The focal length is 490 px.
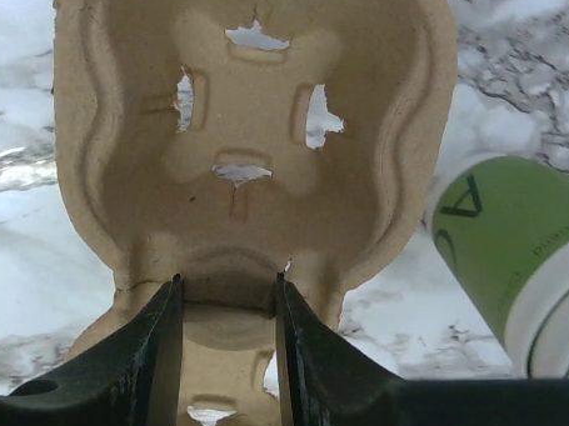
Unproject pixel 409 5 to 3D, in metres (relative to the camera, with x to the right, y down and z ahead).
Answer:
(0.030, -0.051, 0.123)

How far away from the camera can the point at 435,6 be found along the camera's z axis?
0.399 feet

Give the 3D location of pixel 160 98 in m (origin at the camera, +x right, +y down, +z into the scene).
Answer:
(-0.038, -0.035, 0.148)

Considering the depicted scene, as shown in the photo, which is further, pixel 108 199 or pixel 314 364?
pixel 108 199

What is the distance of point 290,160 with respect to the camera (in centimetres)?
17.3

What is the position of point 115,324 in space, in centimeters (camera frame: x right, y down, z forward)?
(-5.0, 3.3, 14.2)

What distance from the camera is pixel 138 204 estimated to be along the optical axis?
147 mm

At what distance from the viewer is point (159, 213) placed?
15.1cm

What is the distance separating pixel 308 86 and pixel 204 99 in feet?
0.115

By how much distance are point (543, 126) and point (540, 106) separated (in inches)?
0.47

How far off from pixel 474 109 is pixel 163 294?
0.195 meters

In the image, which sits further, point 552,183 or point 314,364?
point 552,183

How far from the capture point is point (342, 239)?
151mm

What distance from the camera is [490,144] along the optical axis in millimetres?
266

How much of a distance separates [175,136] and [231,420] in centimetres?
12.3

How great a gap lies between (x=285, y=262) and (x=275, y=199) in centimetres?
2.7

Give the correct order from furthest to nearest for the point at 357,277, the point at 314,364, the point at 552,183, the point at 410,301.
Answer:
the point at 410,301, the point at 552,183, the point at 357,277, the point at 314,364

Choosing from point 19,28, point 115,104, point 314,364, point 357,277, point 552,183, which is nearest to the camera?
point 314,364

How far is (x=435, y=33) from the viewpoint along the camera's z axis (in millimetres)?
123

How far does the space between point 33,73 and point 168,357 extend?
0.527 ft

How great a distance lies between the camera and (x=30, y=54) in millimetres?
199

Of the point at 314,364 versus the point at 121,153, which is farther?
the point at 121,153

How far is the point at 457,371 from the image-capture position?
345mm
